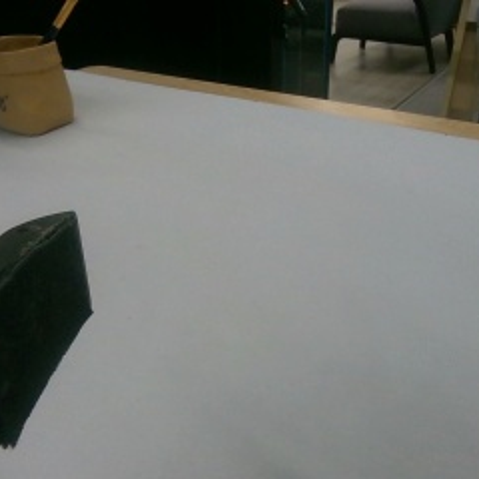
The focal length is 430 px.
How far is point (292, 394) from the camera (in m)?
0.172
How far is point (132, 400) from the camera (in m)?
0.173
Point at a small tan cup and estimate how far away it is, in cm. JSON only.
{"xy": [24, 88], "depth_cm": 39.0}
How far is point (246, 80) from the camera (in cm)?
155.8
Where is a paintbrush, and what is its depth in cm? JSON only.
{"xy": [54, 30], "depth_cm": 40.0}
